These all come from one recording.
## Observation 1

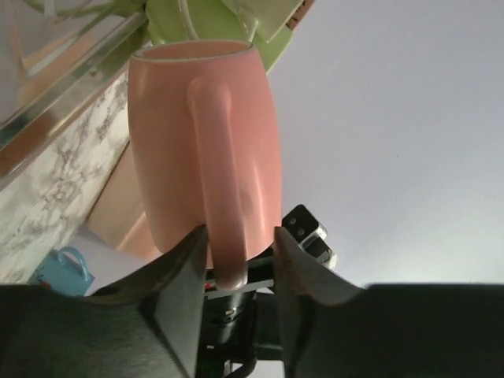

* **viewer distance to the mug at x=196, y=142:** 0.127 m
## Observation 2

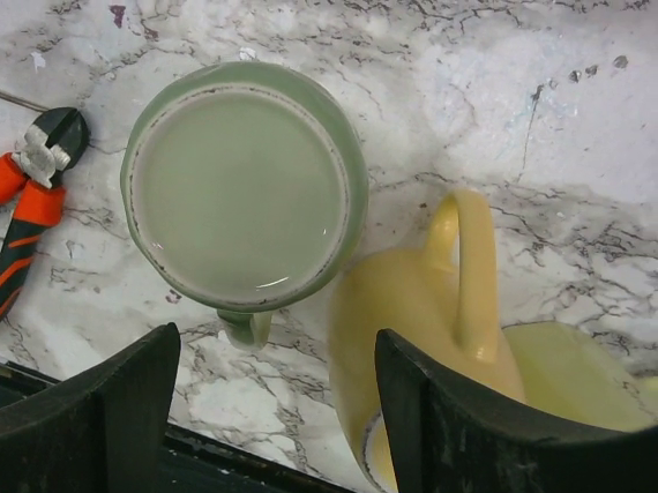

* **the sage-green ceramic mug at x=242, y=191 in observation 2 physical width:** 0.079 m
